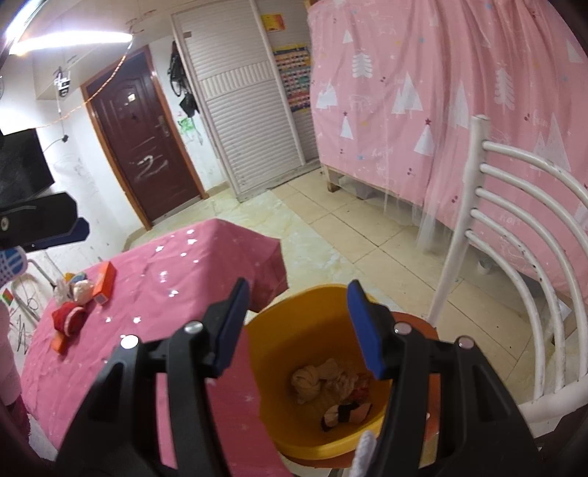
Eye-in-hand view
### At what distance from the camera does the point at <156, 210> appear?
(A) 72 centimetres
(B) 231 centimetres
(C) 40 centimetres
(D) 129 centimetres
B

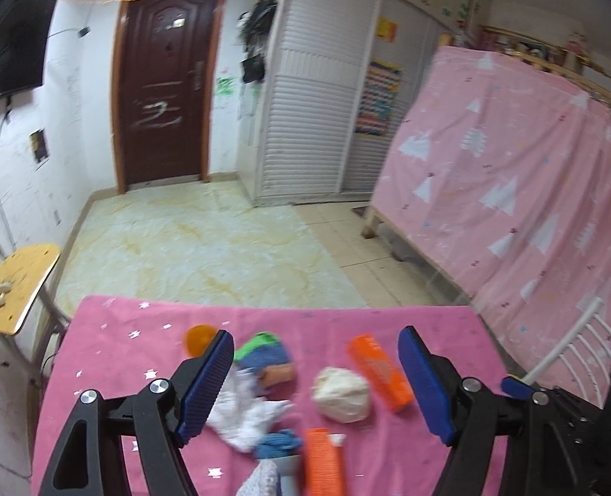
### At what distance from the camera does the point at <149, 294> appear?
(A) 169 centimetres
(B) 119 centimetres
B

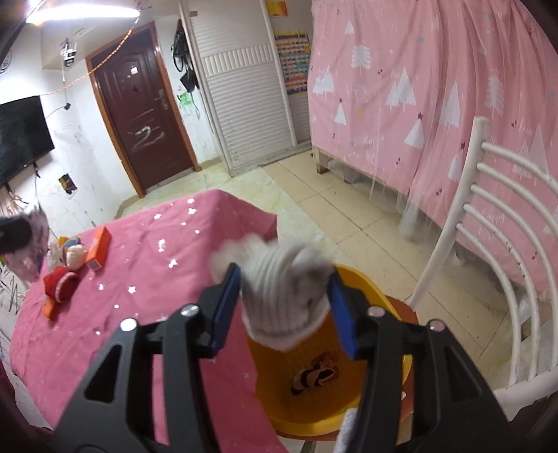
### At what distance from the camera does the point at <409, 244> appear?
(A) 104 centimetres
(B) 150 centimetres
A

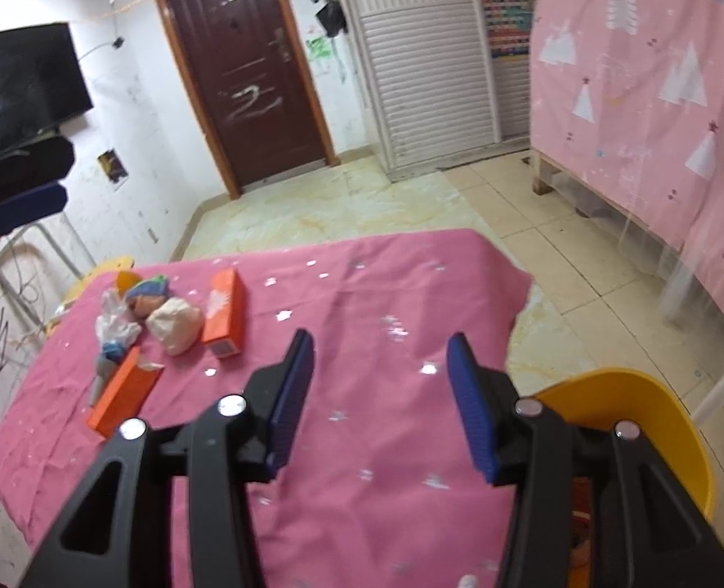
### At what distance from the camera does the point at <645, 71> appear?
(A) 178 centimetres
(B) 64 centimetres
(C) 107 centimetres
B

